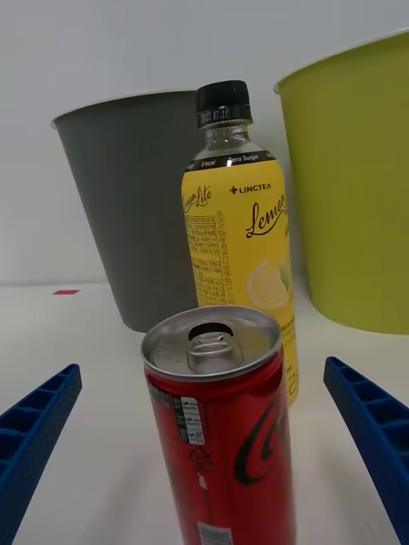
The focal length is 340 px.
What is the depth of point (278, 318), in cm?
20.3
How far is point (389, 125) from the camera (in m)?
0.235
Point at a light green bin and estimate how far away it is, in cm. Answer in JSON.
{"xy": [348, 133], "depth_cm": 25.1}
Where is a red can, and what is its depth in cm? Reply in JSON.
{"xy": [219, 398], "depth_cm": 10.3}
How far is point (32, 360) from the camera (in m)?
0.342
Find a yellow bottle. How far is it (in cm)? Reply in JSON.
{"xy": [234, 205], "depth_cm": 17.7}
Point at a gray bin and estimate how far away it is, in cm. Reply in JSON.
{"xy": [128, 171], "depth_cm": 29.0}
